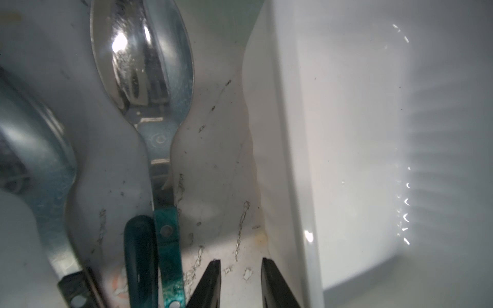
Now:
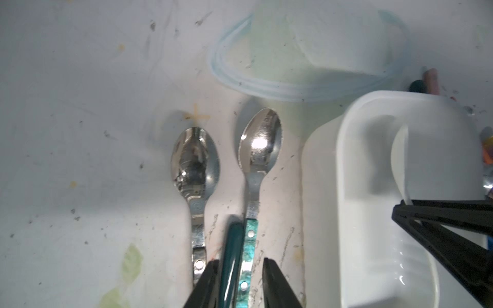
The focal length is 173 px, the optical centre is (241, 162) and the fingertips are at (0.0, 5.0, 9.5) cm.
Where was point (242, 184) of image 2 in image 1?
[139, 148]
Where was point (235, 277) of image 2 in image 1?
[155, 299]
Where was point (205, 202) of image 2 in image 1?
[74, 194]
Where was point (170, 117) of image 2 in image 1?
out of view
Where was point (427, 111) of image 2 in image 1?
out of view
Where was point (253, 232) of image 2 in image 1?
[171, 227]
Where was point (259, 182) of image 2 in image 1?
[167, 141]
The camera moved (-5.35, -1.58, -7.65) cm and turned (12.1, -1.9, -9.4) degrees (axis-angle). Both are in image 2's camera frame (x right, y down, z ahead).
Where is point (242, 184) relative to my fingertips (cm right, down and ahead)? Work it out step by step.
Same point in image 1: (139, 148)
Lens distortion: small
Without the rotation = (139, 148) rotated by (-12.1, 1.9, 9.4) degrees = (148, 169)
Parallax in x = 148 - 242 = -94 px
Pixels from centre = 148 - 241 = -93 px
Depth = (focal length * move right - pixels from centre * move ahead) / parallax = (173 * (-5.35) - (-93) * (-7.65)) / (-94) = (-925.55 - 711.45) / (-94) = -1637 / (-94) = 17.4 cm
Right of the camera: about 0.1 cm
Down from the camera: about 2.0 cm
From the fingertips = (right, down, depth) - fingertips = (0.1, 2.0, 17.4) - (0.0, 5.0, 9.5) = (0.1, -3.0, 7.9) cm
Between the fingers? no
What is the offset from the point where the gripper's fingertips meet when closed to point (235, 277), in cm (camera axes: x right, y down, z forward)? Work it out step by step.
Same point in image 1: (155, 299)
Lens distortion: small
Without the rotation = (155, 299) rotated by (-12.1, 1.9, 9.4) degrees = (116, 347)
Parallax in x = 116 - 235 = -119 px
Pixels from centre = 116 - 241 = -125 px
Depth = (focal length * move right - pixels from centre * move ahead) / parallax = (173 * (-5.35) - (-125) * (-7.65)) / (-119) = (-925.55 - 956.25) / (-119) = -1881.8 / (-119) = 15.8 cm
Right of the camera: about -0.6 cm
Down from the camera: about 9.8 cm
From the fingertips = (right, down, depth) - fingertips = (-0.6, 9.8, 15.8) - (0.0, 5.0, 9.5) = (-0.6, 4.8, 6.3) cm
Between the fingers? no
